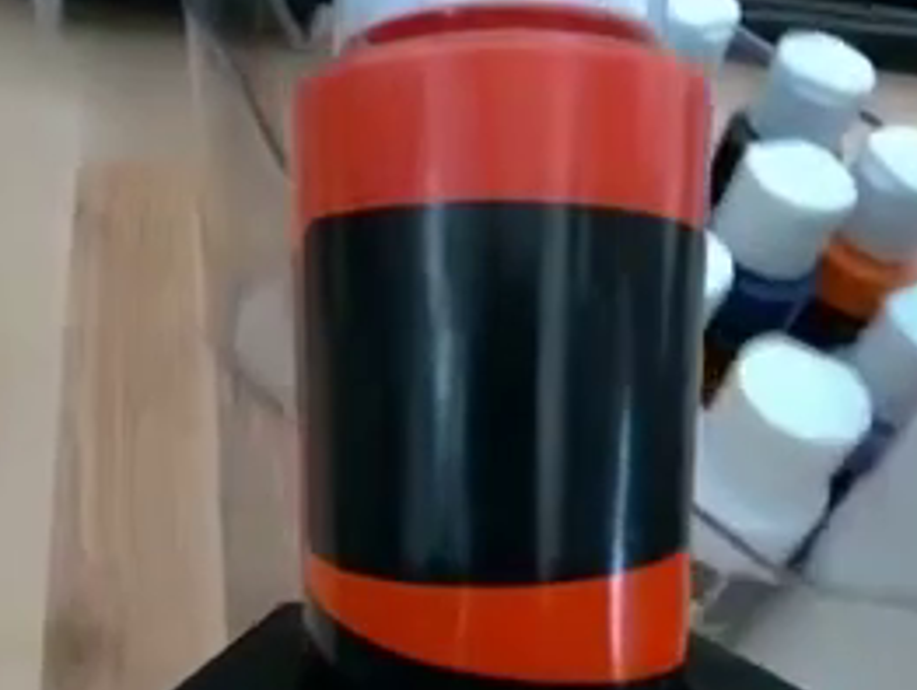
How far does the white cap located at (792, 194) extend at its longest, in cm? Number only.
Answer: 3.5
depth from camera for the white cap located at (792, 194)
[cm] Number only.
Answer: 25.7
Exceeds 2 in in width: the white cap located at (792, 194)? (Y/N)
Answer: N
